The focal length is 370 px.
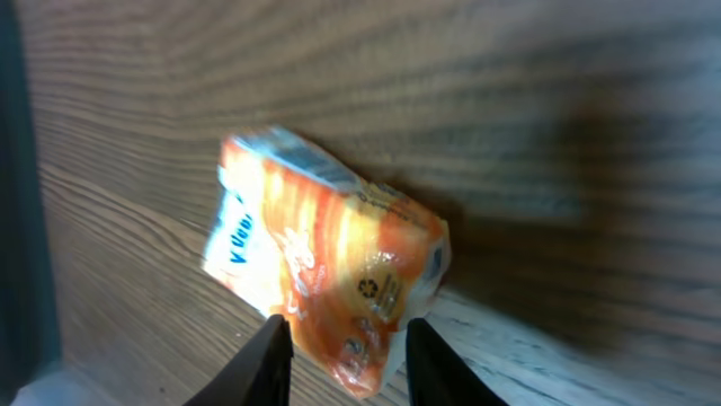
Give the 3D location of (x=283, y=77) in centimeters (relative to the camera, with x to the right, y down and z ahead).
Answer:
(-2.6, -4.4, 13.1)

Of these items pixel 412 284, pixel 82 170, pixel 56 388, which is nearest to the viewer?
pixel 412 284

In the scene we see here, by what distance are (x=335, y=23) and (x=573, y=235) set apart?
0.092m

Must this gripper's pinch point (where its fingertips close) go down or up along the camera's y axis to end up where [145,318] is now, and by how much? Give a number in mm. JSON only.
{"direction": "down", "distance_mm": 35}

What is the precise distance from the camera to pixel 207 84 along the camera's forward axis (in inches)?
6.05

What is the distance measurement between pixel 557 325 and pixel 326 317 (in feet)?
0.195

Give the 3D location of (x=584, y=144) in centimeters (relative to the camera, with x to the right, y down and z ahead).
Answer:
(5.3, -1.3, 8.5)

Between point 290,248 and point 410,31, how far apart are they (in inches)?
2.73

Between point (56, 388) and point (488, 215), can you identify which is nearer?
point (488, 215)

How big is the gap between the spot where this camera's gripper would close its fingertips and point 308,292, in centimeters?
1.7

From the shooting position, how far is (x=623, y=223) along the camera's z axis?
0.083 m

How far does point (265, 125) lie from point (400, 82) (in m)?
0.058

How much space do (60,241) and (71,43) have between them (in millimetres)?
149

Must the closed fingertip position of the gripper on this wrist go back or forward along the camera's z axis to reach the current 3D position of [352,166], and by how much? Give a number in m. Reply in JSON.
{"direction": "forward", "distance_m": 0.026}

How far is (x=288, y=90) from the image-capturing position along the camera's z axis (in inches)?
5.13

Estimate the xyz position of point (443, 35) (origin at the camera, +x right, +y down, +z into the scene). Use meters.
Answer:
(0.023, -0.045, 0.098)

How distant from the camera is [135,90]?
185 mm

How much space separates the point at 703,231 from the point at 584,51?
46mm

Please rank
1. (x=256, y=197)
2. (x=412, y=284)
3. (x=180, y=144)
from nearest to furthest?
(x=412, y=284), (x=256, y=197), (x=180, y=144)

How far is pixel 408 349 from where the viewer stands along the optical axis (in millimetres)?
91

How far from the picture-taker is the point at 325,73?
0.396ft

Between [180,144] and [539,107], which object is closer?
[539,107]

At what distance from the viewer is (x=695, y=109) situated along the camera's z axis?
7.3 cm

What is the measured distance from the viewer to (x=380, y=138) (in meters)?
0.113

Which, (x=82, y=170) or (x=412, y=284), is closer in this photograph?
(x=412, y=284)

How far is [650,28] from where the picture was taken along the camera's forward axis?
75 mm

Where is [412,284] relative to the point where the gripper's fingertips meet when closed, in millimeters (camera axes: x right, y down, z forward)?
(13, -16, -11)
